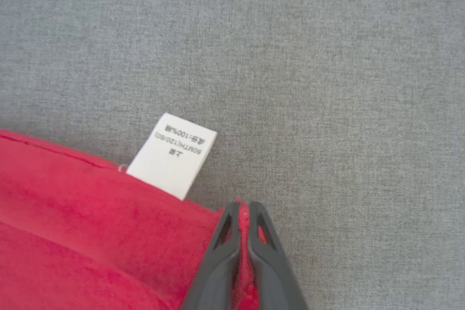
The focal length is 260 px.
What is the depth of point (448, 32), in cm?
13.7
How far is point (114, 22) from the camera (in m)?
0.14
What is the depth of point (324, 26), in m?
0.14
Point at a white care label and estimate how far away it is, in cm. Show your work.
Location: (170, 157)
Endpoints: (155, 186), (187, 121)
Size in the image = sqrt((187 - 155)^2 + (186 - 121)^2) = 72 px
Actual size: about 3.1 cm
Distance = focal length * actual size / size in the image = 260 * 3.1 / 72 = 11.2 cm
